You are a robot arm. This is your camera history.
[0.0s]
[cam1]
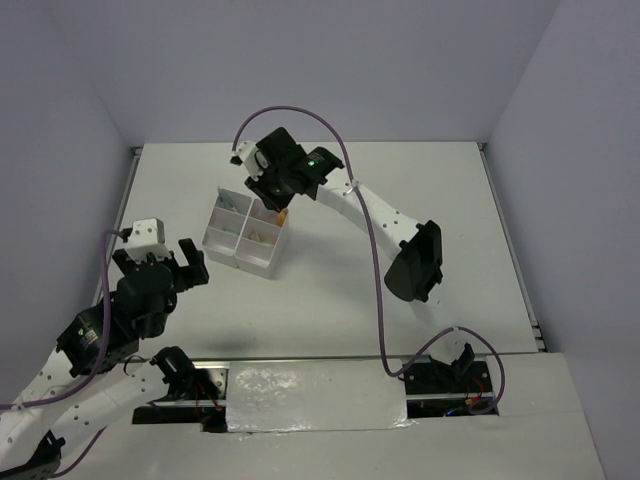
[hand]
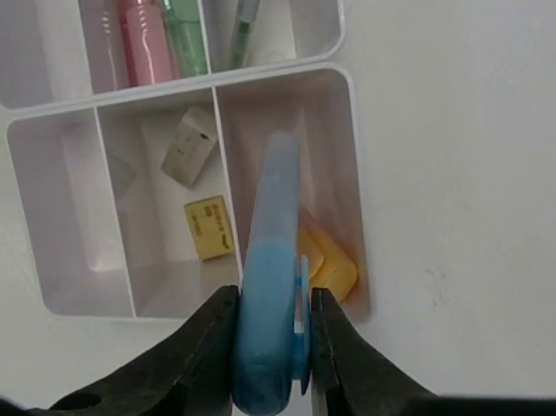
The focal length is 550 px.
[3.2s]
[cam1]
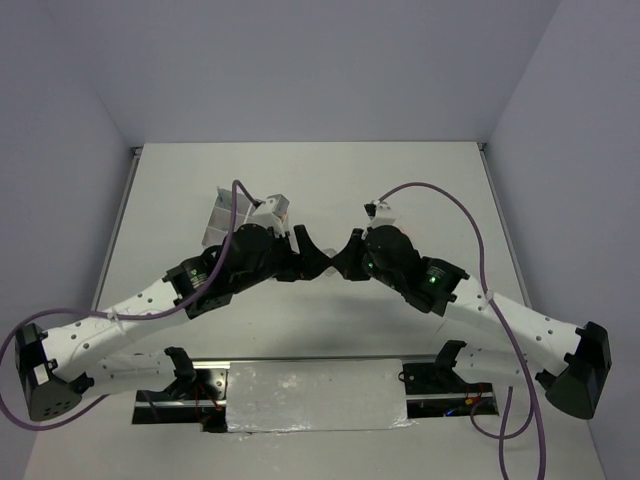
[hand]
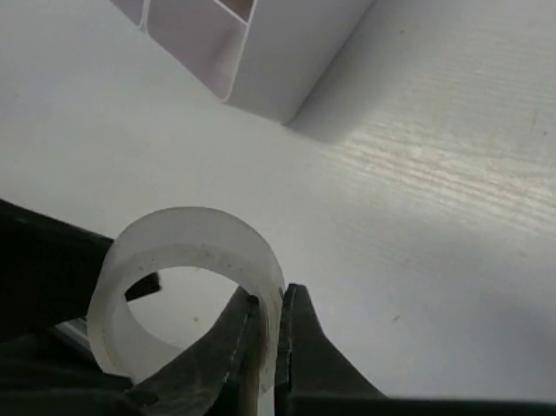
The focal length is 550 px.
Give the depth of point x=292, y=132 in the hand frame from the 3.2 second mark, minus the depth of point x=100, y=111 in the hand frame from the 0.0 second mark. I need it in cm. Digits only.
15.7
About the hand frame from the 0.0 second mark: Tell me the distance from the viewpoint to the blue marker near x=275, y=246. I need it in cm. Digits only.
15.0
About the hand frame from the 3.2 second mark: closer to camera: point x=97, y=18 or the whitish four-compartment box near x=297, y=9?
whitish four-compartment box near x=297, y=9
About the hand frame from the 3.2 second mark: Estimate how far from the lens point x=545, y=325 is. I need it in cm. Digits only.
28.8
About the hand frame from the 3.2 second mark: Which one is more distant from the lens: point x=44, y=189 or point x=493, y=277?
point x=44, y=189
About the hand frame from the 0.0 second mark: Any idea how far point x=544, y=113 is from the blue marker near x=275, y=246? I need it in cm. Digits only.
25.0
